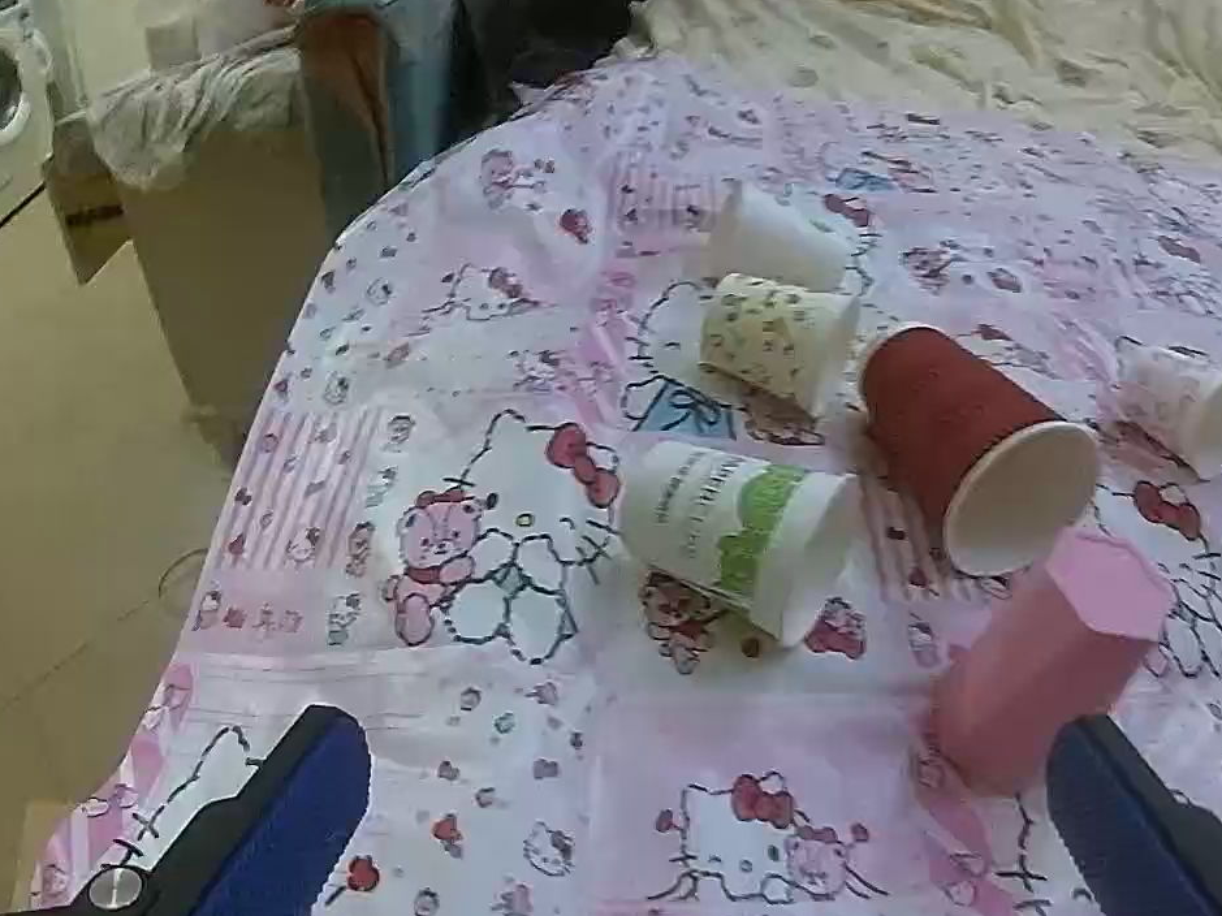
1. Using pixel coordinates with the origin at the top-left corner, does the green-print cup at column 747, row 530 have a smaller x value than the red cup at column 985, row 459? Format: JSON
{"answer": "yes"}
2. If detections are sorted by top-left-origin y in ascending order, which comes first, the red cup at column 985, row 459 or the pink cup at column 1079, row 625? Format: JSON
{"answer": "the red cup"}
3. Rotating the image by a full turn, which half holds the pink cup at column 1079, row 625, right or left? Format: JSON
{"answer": "right"}
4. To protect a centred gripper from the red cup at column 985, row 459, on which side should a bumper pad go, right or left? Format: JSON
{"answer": "right"}
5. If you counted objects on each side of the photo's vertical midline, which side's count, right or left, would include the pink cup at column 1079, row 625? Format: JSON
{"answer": "right"}
